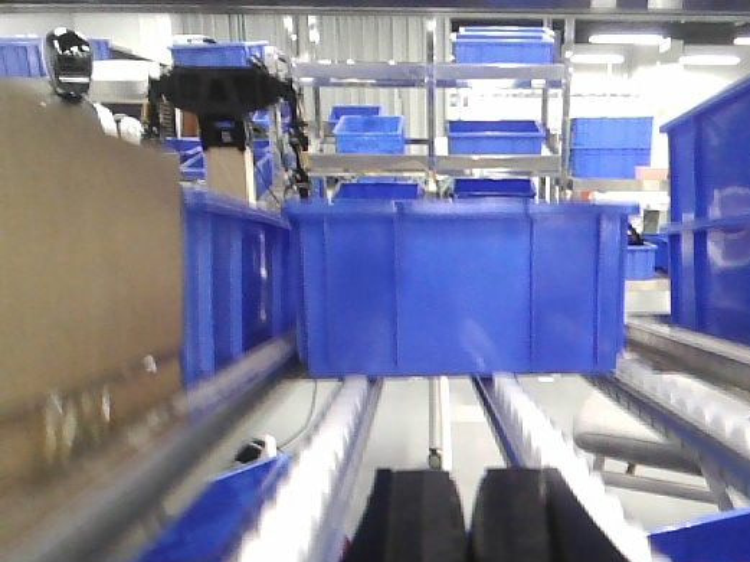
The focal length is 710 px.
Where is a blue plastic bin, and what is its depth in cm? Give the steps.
Location: (405, 280)
Endpoints: (301, 289), (622, 285)
Span in pixels = sqrt((622 - 301)^2 + (289 - 285)^2) = 321 px
True span: about 32.2 cm
Distance from the camera = focal length * true span / span in pixels = 710 * 32.2 / 321 = 71.2 cm
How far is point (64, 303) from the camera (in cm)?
39.2
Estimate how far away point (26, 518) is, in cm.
31.4
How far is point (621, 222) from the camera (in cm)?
72.2
